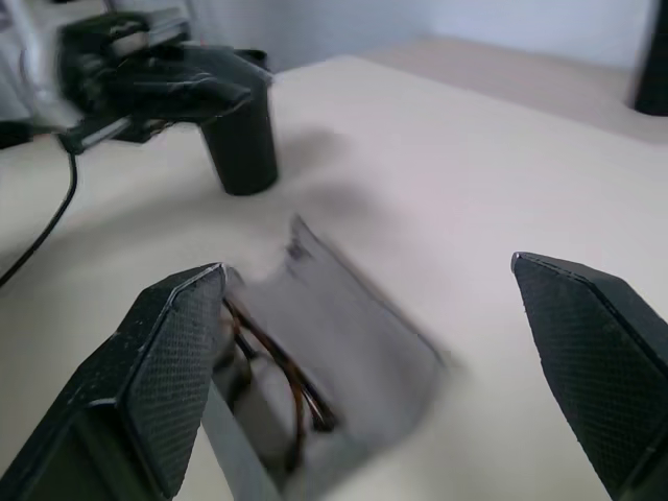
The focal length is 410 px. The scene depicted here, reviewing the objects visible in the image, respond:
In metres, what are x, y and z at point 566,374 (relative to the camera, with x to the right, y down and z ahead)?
(0.045, 0.024, 0.079)

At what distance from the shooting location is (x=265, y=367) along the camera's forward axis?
0.792 ft

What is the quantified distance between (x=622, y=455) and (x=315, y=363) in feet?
0.610

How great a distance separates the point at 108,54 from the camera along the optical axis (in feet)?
0.684

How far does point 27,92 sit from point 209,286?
0.204 m

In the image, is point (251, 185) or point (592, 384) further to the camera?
point (251, 185)

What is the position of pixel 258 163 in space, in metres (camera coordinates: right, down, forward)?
(-0.066, -0.080, 0.379)

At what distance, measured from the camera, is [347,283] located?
0.285 meters

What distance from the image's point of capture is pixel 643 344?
61 mm

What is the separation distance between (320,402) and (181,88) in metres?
0.173

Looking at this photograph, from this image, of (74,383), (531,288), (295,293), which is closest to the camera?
(74,383)

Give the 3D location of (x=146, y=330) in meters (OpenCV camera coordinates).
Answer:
(-0.029, 0.013, 0.066)

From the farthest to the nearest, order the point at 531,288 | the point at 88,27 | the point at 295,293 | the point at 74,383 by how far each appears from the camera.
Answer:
the point at 295,293, the point at 88,27, the point at 531,288, the point at 74,383

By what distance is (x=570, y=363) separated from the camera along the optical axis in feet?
0.254

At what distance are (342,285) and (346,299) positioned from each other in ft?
0.043

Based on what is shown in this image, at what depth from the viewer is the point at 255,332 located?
0.263m

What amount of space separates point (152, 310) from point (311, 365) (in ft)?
0.585

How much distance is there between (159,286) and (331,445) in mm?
154

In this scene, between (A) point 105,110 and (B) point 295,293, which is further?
(B) point 295,293

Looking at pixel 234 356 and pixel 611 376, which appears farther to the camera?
pixel 234 356

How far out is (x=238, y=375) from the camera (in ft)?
0.785

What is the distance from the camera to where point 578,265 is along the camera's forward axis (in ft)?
0.272

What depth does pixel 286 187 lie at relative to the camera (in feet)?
1.329
